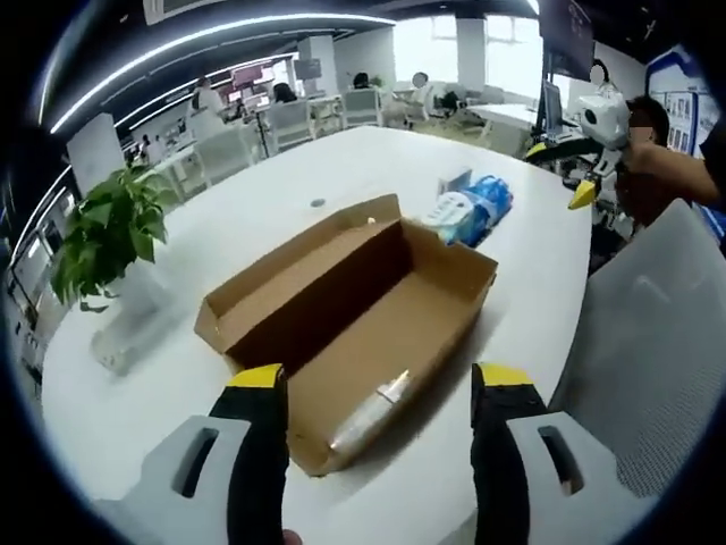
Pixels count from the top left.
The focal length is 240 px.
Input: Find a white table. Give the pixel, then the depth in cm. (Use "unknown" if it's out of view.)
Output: column 227, row 244, 48.7cm
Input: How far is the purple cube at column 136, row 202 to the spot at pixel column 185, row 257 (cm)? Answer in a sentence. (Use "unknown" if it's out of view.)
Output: unknown
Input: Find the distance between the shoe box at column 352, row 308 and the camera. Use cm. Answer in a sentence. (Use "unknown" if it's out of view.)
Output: The photo places the shoe box at column 352, row 308 at a depth of 32.8cm.
